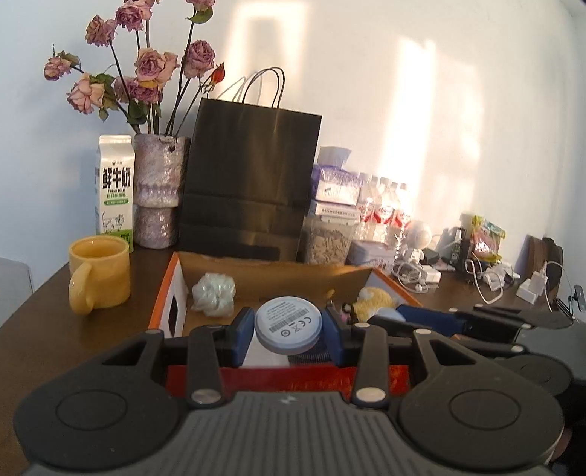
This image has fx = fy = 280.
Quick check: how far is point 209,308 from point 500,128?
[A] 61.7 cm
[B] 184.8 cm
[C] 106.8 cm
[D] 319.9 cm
C
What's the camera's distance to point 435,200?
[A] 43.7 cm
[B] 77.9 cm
B
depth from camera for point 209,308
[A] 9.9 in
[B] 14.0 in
B
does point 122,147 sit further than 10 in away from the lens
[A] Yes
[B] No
A
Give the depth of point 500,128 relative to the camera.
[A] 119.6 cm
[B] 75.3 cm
B
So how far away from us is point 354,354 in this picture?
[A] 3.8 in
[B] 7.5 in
A
